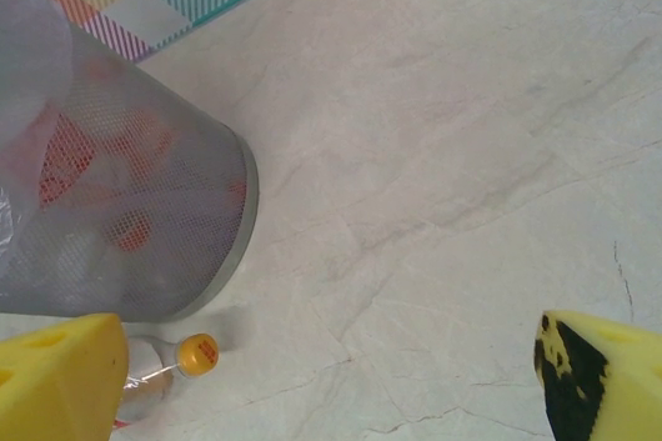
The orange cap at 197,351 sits 12.8 inches from the gripper's fingertips.
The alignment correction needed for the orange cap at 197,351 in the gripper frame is 3.9 inches left and 9.2 inches down.
